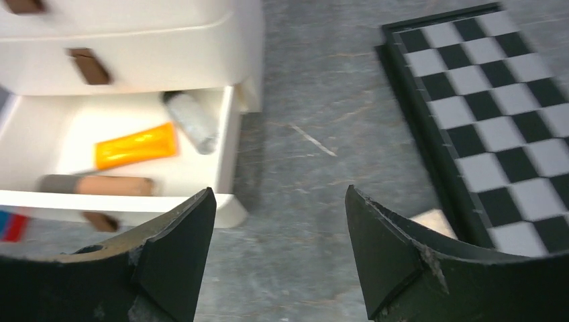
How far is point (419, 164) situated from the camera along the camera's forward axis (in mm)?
328

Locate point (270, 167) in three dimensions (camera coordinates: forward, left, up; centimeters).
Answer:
(34.0, 1.4, -0.6)

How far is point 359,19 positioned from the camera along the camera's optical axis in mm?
422

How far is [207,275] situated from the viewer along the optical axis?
0.977ft

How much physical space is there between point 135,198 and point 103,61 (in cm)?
12.7

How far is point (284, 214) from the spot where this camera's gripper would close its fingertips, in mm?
172

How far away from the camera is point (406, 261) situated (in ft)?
0.253

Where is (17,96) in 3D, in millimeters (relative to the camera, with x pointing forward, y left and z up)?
(312, 289, 71)

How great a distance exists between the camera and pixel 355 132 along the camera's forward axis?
35.0 cm

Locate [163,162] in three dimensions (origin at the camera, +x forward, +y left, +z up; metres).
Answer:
(0.340, 0.141, -0.001)

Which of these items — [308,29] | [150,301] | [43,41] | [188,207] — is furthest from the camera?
[308,29]

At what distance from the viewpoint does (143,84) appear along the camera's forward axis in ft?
0.939

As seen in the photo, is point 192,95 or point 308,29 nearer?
point 192,95

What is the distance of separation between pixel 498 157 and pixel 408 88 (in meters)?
0.115

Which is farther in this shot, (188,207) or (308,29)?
(308,29)

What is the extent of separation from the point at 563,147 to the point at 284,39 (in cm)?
34.5

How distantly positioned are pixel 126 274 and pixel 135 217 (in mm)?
247

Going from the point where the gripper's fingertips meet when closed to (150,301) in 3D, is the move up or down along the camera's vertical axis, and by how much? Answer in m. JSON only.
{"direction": "down", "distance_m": 0.020}

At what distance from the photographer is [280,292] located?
286 mm

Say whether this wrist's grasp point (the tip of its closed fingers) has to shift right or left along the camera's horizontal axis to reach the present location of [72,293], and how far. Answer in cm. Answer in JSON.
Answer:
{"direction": "left", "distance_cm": 3.7}

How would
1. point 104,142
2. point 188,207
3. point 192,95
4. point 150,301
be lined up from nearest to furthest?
point 150,301 → point 188,207 → point 104,142 → point 192,95

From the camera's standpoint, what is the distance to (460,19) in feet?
1.182

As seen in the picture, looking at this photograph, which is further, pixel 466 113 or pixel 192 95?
pixel 192 95

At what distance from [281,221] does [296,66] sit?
0.211m

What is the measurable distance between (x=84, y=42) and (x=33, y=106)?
15.0cm

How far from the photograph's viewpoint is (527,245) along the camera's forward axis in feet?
0.832

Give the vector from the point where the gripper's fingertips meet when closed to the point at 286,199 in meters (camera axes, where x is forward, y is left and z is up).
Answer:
(0.174, -0.006, -0.025)
